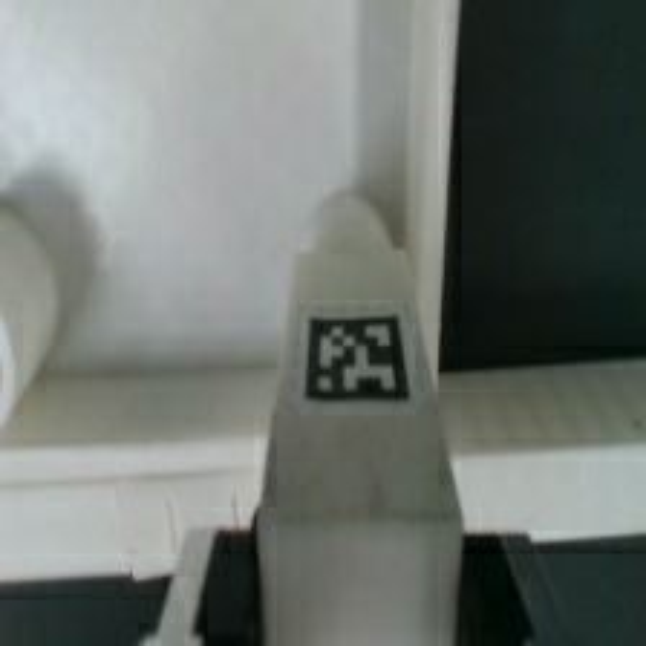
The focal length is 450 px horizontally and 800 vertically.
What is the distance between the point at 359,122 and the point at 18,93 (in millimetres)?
105

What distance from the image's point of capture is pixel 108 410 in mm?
152

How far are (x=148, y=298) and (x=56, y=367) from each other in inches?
1.49

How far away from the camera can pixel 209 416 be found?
153 mm

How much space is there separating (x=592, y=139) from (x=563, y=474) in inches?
2.38

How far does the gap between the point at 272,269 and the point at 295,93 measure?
3.4 centimetres

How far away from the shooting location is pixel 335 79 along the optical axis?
5.54 inches

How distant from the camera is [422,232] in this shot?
0.138 meters

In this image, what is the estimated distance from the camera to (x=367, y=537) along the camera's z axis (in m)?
0.068

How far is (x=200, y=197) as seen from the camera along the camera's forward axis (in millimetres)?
149

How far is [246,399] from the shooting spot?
156 mm

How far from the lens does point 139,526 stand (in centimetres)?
14.6

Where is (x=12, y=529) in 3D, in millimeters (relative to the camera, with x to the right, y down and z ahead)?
(-102, 38, 147)

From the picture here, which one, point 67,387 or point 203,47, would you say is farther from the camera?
point 67,387

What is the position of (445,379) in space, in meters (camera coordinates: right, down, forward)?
(0.042, 0.012, 0.163)

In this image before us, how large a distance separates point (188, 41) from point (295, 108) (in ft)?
0.110

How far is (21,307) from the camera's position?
14.5cm

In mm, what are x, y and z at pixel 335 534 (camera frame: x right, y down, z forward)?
(1, 18, 68)
